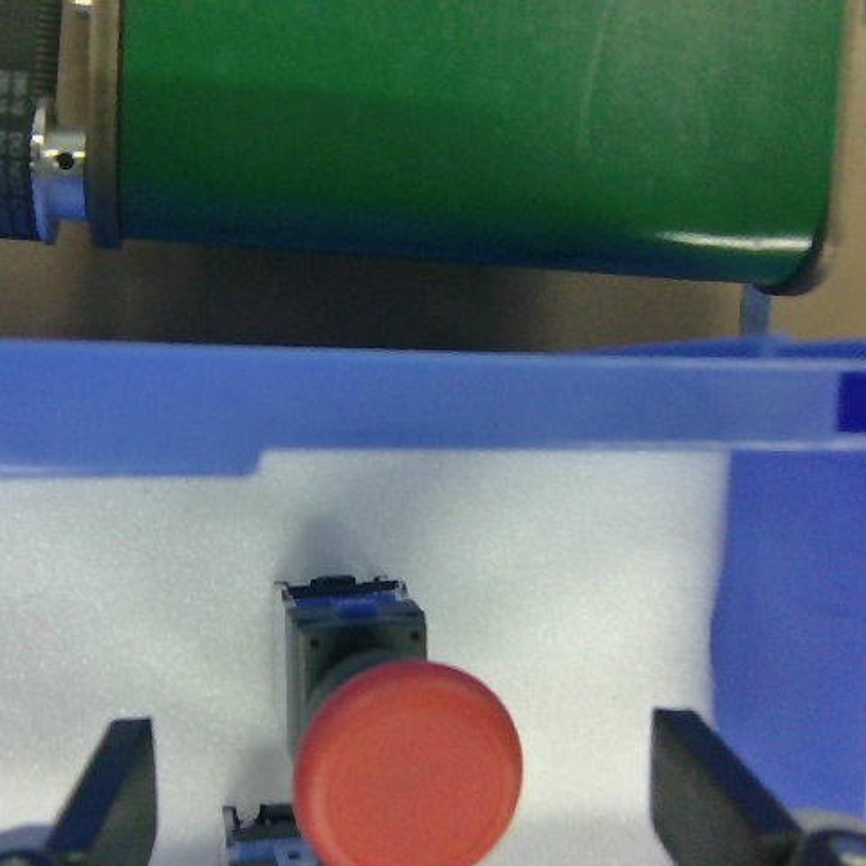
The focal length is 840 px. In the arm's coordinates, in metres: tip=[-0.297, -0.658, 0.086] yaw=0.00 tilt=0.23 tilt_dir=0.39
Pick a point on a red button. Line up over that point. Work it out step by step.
Red button: pixel (410, 765)
Spot straight below the gripper: (393, 730)
Offset right in the picture ≈ 0.003 m
Offset up in the picture ≈ -0.008 m
Picture right, in the arm's axes = (cos(yaw), sin(yaw)) = (cos(0.00), sin(0.00)) = (1.000, 0.000)
Picture up, in the arm's axes = (-sin(yaw), cos(yaw)) = (0.000, 1.000)
Move = offset right · picture right + offset up · picture up = 0.003 · (1.000, 0.000) + (-0.008) · (0.000, 1.000) = (0.003, -0.008) m
Goal = tip + move = (-0.297, -0.658) + (0.003, -0.008) = (-0.294, -0.666) m
Length of the move = √(0.003² + (-0.008)²) = 0.009 m
Lined up before moving (within 0.02 m)? 0.009 < 0.02, so yes
